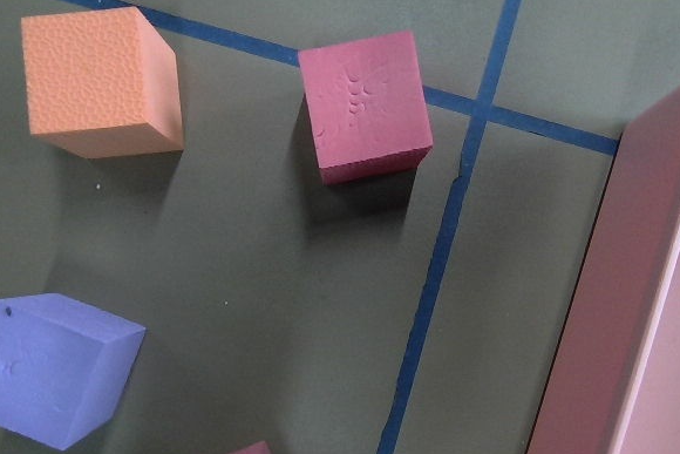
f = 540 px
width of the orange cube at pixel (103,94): 8.0 centimeters
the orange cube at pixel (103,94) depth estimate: 27.5 centimeters
